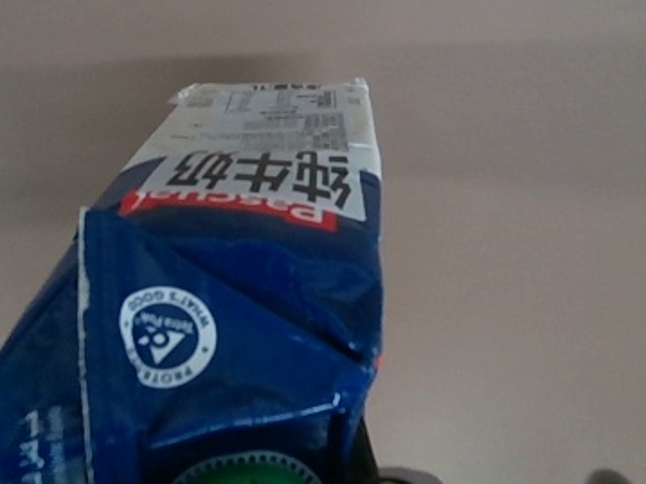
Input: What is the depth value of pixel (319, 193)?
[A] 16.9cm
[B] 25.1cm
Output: A
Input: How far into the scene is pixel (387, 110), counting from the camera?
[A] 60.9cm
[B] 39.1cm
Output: B
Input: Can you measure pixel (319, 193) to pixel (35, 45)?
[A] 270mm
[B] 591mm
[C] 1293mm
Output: A
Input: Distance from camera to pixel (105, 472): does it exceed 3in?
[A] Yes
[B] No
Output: A
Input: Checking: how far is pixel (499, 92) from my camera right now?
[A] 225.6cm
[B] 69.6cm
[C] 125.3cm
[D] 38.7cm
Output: D
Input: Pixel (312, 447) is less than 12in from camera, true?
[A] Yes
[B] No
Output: A
